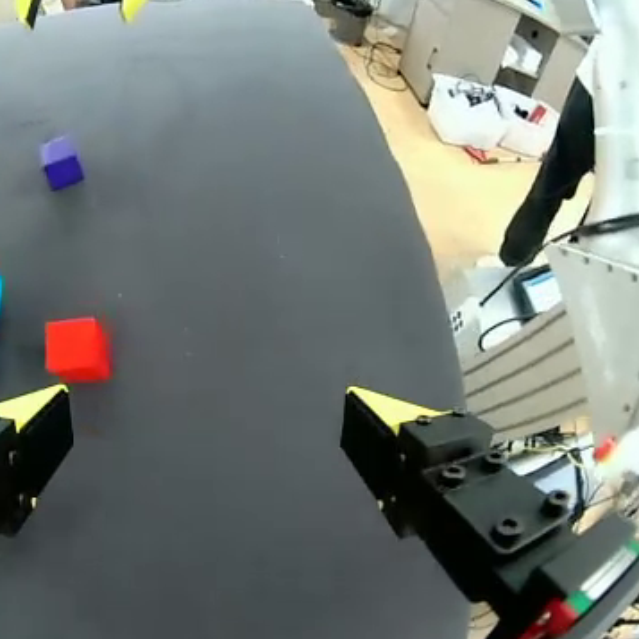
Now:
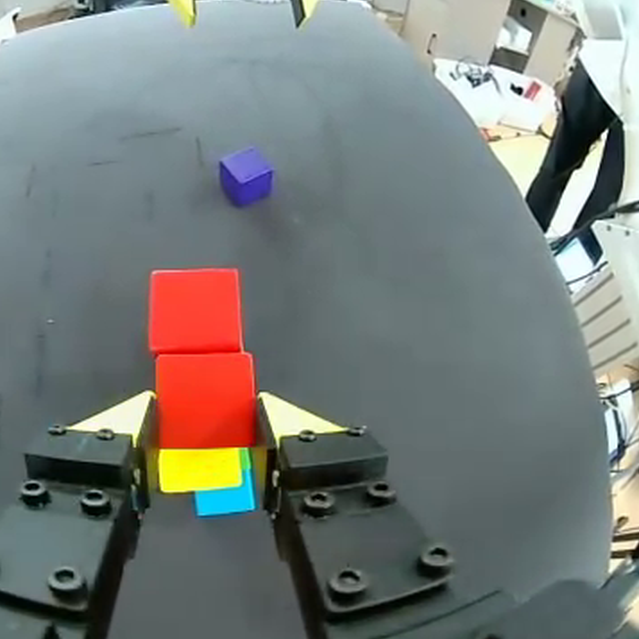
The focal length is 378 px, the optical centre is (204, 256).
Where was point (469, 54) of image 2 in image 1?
[472, 72]
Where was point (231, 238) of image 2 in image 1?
[33, 219]
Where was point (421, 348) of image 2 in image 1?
[173, 350]
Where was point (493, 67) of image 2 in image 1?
[497, 87]
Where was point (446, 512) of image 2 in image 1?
[159, 542]
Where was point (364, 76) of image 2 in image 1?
[253, 68]
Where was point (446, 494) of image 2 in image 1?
[162, 522]
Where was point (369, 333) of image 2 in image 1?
[117, 322]
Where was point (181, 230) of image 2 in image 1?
[2, 209]
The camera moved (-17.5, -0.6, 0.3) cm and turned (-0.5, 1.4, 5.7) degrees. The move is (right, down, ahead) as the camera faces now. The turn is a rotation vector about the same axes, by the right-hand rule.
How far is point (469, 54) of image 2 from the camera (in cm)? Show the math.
Match in image 1: (472, 72)
Lens distortion: too large to triangulate
Depth by eye ≈ 140.8 cm
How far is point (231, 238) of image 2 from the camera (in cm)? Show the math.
Match in image 1: (33, 219)
Lens distortion: too large to triangulate
Depth by eye ≈ 28.7 cm
